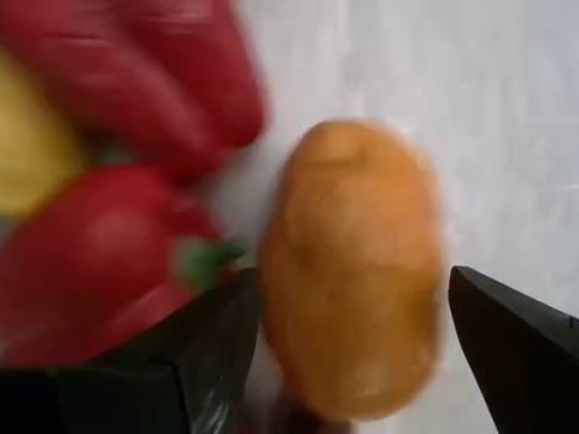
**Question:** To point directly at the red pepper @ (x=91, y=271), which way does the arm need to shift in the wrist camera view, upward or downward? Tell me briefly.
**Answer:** The answer is up.

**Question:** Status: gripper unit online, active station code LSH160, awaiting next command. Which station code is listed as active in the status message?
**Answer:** The active station code is LSH160.

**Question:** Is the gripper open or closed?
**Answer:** The gripper is open.

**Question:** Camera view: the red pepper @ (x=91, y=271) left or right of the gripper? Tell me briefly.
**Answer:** The red pepper @ (x=91, y=271)? left.

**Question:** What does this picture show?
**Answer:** A blurry close-up shows a rounded orange object between two dark gripper fingers, with red pepper-like items and something yellow on the left, all on a pale grey surface.

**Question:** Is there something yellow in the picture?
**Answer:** Yes, there is.

